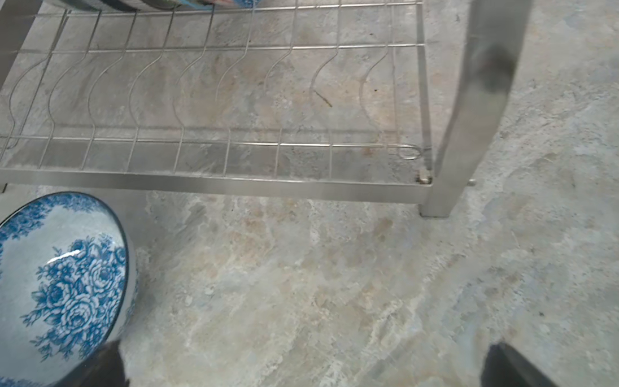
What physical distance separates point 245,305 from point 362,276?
0.280 ft

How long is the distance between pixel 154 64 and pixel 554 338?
387 mm

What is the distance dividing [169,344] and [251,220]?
0.099m

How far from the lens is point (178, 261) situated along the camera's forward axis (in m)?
0.299

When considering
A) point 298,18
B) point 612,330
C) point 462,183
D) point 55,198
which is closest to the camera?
point 462,183

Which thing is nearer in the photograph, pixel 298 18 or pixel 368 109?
pixel 368 109

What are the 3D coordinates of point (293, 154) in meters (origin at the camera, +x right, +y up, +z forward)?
(-0.014, 0.032, 0.314)

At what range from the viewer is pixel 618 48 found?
0.305m

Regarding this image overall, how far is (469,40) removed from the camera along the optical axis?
0.147 metres

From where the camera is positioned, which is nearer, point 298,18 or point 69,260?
point 69,260

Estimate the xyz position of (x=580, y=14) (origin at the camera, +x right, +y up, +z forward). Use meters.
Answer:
(0.237, 0.147, 0.320)

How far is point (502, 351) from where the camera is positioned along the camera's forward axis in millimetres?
93

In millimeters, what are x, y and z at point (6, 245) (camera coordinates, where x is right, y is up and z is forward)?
(-215, -33, 272)

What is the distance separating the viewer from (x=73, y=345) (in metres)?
0.275

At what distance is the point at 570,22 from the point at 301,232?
28.8cm

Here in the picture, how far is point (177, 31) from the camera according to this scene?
37.5cm

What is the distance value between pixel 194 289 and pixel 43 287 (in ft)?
0.371

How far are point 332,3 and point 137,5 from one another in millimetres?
180

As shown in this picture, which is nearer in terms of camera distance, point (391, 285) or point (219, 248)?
point (391, 285)

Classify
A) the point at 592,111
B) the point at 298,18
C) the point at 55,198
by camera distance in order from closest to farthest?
the point at 55,198, the point at 592,111, the point at 298,18

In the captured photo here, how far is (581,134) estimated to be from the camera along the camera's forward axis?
0.287 m

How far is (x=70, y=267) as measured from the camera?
297 millimetres

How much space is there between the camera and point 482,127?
17.3 centimetres
